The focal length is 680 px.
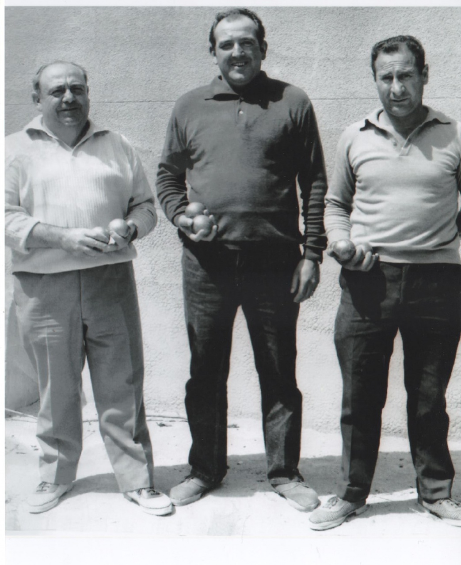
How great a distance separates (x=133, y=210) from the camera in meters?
3.19

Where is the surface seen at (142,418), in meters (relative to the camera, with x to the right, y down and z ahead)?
(-0.42, 0.65, 3.27)

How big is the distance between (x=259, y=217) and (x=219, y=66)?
698 millimetres

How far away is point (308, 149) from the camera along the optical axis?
307 centimetres

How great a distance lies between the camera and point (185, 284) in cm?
319

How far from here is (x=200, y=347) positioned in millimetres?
3182

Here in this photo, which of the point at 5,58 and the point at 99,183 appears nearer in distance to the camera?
the point at 99,183

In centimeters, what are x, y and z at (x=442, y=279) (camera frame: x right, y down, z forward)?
(90, -1, 290)

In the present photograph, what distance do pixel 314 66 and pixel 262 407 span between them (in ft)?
6.39

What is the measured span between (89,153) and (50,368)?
992 mm

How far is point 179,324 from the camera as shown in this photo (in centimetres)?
429

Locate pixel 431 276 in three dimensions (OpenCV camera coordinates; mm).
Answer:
(847, -26, 2883)

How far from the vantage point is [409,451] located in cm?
397

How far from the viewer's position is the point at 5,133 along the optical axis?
12.7ft

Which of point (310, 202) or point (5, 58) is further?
point (5, 58)

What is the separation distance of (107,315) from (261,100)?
1.18 meters

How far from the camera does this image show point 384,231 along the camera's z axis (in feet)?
9.46

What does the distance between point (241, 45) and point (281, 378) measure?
1.50 meters

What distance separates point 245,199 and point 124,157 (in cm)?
62

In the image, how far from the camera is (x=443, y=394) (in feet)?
9.89
